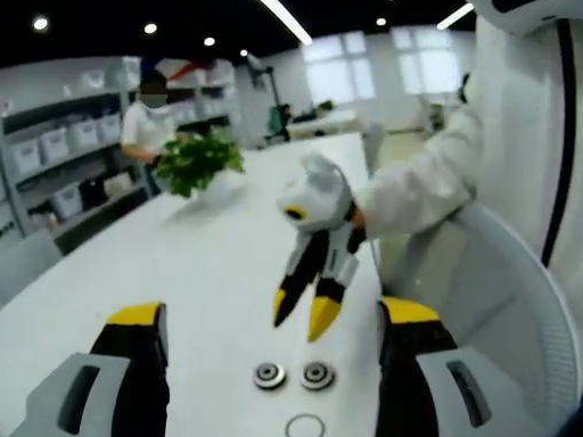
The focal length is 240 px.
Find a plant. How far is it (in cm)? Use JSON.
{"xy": [193, 159], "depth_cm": 85.5}
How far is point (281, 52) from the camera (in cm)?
488.3
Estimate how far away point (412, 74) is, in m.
4.015
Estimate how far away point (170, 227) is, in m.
0.860
